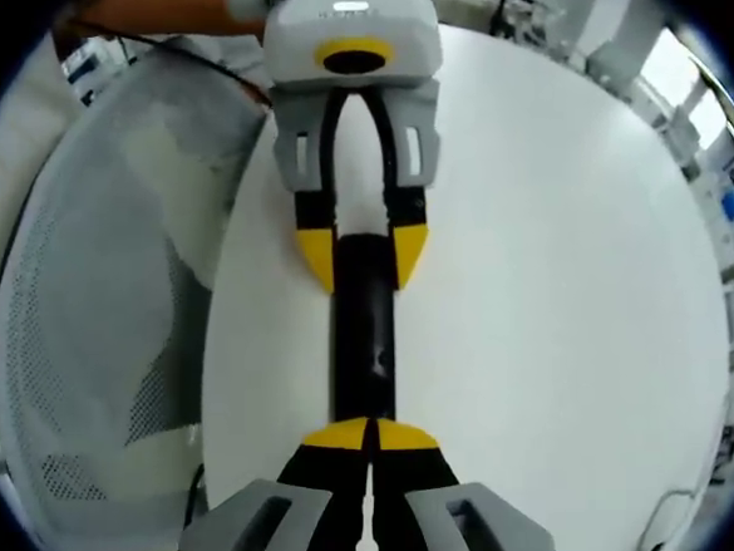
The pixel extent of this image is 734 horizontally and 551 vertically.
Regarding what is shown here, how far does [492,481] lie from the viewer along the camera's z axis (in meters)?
0.135

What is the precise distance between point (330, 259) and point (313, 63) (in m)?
0.112

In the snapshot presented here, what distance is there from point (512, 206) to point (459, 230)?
0.066 meters

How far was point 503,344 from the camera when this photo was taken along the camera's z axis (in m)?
0.171

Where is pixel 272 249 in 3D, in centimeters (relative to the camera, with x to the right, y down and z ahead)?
(-7.1, -2.0, 19.3)

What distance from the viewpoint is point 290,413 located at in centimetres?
15.4

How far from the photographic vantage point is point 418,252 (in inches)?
6.24

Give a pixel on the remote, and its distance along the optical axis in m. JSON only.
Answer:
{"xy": [365, 319], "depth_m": 0.162}

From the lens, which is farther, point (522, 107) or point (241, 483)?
point (522, 107)

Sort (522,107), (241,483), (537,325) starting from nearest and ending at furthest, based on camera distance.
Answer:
1. (241,483)
2. (537,325)
3. (522,107)

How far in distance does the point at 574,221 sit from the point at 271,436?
33.1 cm

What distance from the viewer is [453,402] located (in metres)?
0.158

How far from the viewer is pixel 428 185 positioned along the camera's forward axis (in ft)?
0.468

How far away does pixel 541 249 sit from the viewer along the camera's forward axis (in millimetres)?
197

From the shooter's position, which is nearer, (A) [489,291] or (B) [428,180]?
(B) [428,180]

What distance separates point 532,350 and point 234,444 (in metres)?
0.232

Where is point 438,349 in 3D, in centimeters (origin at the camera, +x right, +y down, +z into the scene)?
(4.8, 5.0, 17.0)

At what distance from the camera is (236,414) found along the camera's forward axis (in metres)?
0.151
